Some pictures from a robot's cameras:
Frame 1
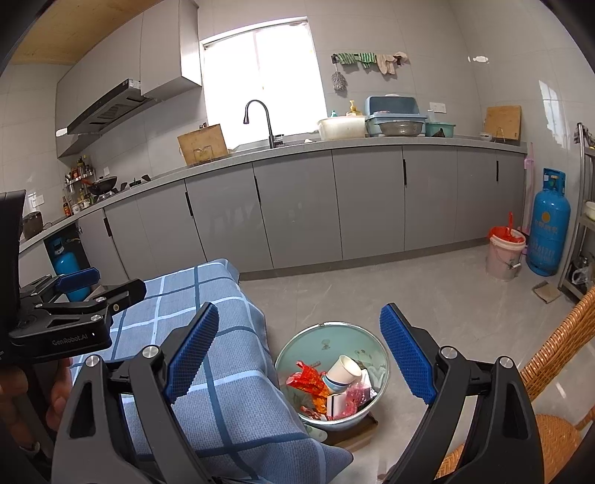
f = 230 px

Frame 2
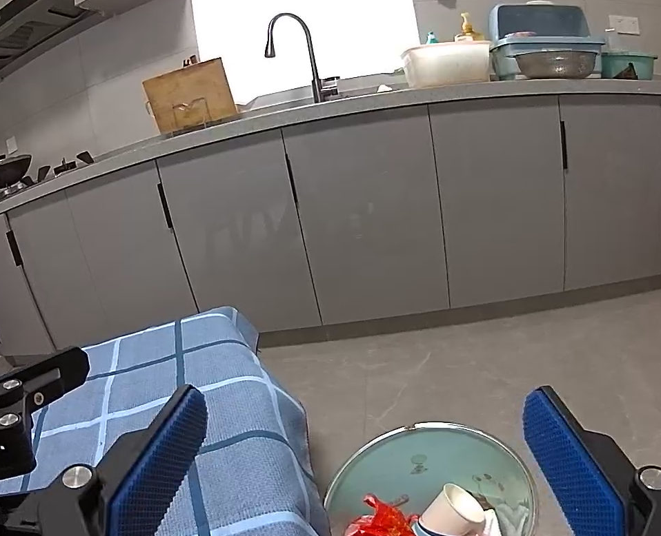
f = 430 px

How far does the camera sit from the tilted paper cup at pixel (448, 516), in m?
0.43 m
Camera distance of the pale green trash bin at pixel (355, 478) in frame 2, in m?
0.44 m
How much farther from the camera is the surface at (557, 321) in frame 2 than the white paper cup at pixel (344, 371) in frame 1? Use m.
0.83 m
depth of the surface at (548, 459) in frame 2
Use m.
0.09 m
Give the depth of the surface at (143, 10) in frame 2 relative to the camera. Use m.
1.58 m
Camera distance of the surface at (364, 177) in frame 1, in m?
1.18 m
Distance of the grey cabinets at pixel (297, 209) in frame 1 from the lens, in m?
1.26 m
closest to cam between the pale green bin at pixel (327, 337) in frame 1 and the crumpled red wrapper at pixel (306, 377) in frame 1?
The crumpled red wrapper
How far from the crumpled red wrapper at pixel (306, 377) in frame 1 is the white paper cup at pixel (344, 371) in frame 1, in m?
0.09 m
